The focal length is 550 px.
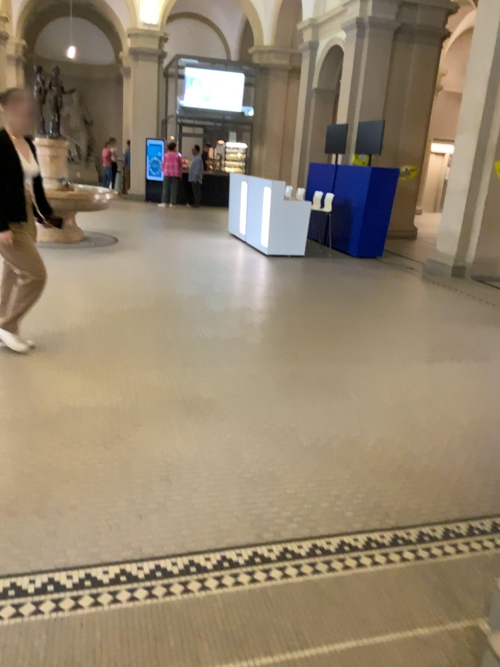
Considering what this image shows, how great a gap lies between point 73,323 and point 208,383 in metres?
1.55

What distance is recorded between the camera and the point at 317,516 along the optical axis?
7.80 ft

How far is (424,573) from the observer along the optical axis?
2.09 meters

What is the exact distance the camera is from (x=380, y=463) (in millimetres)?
2842

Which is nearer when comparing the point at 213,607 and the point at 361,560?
the point at 213,607

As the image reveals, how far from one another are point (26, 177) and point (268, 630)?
311 cm

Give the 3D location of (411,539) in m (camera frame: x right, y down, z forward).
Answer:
(0.66, 0.85, 2.28)

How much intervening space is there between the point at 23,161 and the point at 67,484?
7.29 ft

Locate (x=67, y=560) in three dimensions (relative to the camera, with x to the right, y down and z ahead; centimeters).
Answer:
(-67, 83, 201)

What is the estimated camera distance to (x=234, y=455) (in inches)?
111

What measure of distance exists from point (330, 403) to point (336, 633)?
6.00 ft

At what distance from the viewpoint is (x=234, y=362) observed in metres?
4.07

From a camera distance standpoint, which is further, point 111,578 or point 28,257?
point 28,257

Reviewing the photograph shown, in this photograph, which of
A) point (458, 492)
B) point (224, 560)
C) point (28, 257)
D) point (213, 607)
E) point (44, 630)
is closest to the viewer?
point (44, 630)

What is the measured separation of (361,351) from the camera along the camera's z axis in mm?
4516

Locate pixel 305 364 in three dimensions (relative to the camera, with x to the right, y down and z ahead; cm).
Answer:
(40, 25, 414)

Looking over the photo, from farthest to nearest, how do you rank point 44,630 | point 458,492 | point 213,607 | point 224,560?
point 458,492, point 224,560, point 213,607, point 44,630

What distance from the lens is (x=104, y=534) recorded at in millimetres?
2162

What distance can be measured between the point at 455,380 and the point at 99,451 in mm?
2634

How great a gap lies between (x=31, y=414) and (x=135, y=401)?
58cm

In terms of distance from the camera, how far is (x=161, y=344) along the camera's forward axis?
4301 millimetres

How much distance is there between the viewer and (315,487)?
2.59 meters
